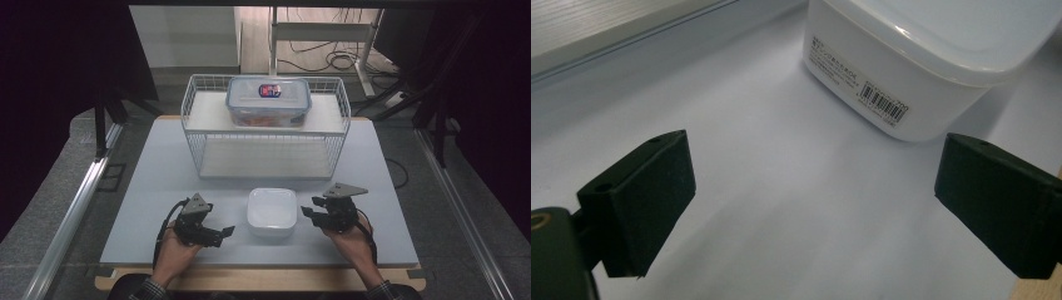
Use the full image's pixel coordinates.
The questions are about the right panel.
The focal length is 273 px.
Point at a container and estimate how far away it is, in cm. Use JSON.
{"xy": [906, 69], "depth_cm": 12.2}
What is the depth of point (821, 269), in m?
0.12
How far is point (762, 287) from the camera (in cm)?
11.5
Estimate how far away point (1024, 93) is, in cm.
21.3
